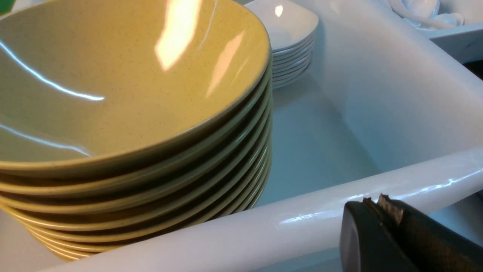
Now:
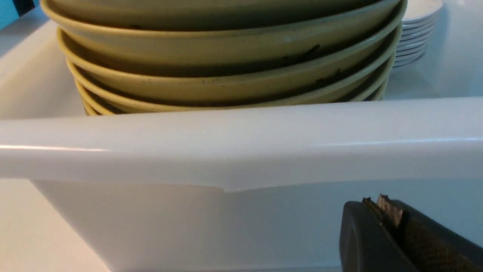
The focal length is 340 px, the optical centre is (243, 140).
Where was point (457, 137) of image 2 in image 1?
[287, 245]
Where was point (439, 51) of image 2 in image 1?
[322, 60]
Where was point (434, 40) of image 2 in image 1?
[318, 50]
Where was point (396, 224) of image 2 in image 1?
on the gripper
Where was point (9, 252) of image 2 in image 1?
out of view
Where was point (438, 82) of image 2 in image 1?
[325, 86]
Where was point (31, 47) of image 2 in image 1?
out of view
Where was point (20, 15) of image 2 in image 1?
out of view
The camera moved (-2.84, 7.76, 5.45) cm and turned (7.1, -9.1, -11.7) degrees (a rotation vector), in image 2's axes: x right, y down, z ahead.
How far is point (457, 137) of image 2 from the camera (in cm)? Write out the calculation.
Match in image 1: (287, 245)
Lens distortion: small
With the camera's turn undone = (287, 245) rotated by (-7.1, 9.1, 11.7) degrees = (318, 310)
Parallax in y = 310 − 137 = 173 px
Pixels from centre = 310 − 140 = 170 px
Depth = (focal length × move down − pixels from centre × move ahead) ÷ parallax = (340 × 7.76 − 170 × 5.45) ÷ 173 = (2638.4 − 926.5) ÷ 173 = 1711.9 ÷ 173 = 9.9 cm
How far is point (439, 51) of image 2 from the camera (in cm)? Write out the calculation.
Match in image 1: (322, 60)
Lens distortion: small
With the camera's turn undone = (322, 60) rotated by (-7.1, 9.1, 11.7) degrees = (390, 124)
Parallax in y = 124 − 51 = 73 px
Pixels from centre = 124 − 140 = -16 px
Depth = (focal length × move down − pixels from centre × move ahead) ÷ parallax = (340 × 7.76 − (-16) × 5.45) ÷ 73 = (2638.4 − (-87.2)) ÷ 73 = 2725.6 ÷ 73 = 37.3 cm
